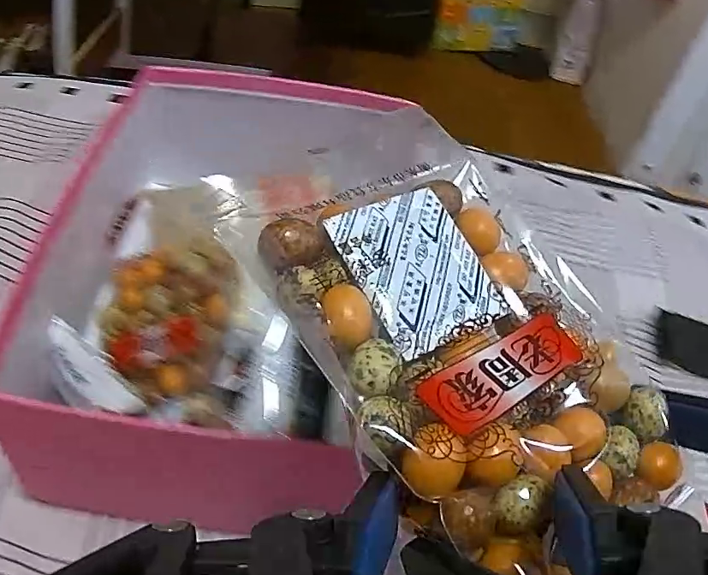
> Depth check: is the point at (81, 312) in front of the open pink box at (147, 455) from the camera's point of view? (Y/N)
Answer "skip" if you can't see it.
N
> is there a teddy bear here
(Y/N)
N
